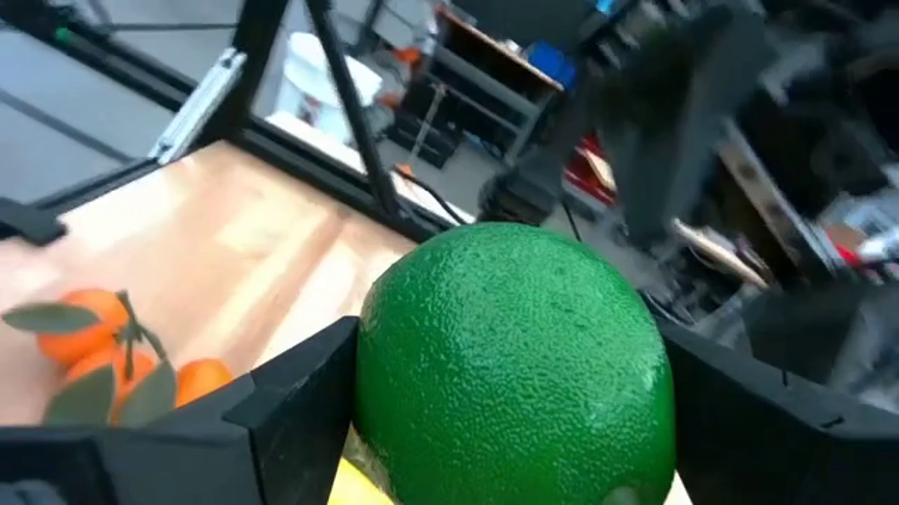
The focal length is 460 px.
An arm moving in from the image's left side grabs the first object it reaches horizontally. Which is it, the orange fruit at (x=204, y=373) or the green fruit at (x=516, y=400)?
The orange fruit.

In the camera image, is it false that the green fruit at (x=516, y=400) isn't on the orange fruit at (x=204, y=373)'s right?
Yes.

